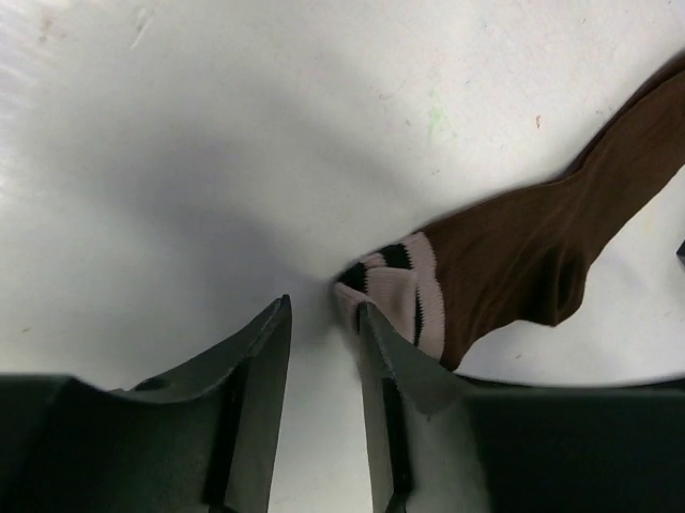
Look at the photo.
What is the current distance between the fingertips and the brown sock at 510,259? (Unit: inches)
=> 4.5 in
